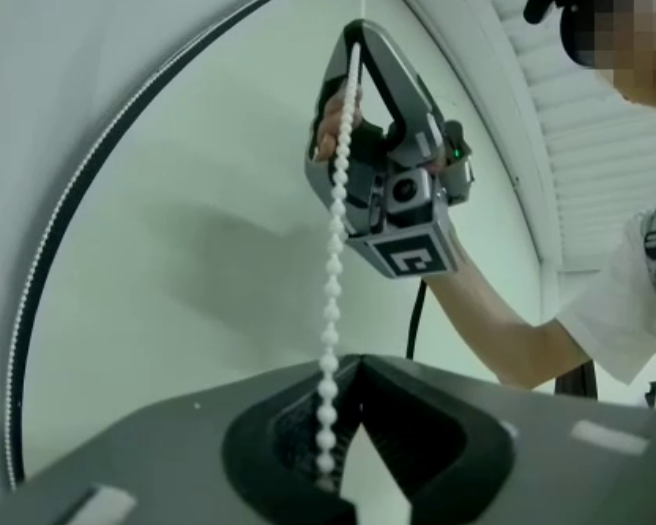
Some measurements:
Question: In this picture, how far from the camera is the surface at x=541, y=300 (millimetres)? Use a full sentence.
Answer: Seen from the camera, the surface at x=541, y=300 lies at a depth of 2046 millimetres.

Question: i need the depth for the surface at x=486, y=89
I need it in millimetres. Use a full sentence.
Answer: Measured from the camera, the surface at x=486, y=89 is 898 millimetres away.

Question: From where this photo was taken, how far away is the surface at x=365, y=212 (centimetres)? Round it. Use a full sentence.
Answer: From where the picture was taken, the surface at x=365, y=212 is about 17 centimetres away.

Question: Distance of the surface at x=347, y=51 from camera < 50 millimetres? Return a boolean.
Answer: false

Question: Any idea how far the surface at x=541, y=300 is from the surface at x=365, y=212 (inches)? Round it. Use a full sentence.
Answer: distance from the surface at x=541, y=300 to the surface at x=365, y=212 is roughly 120 inches

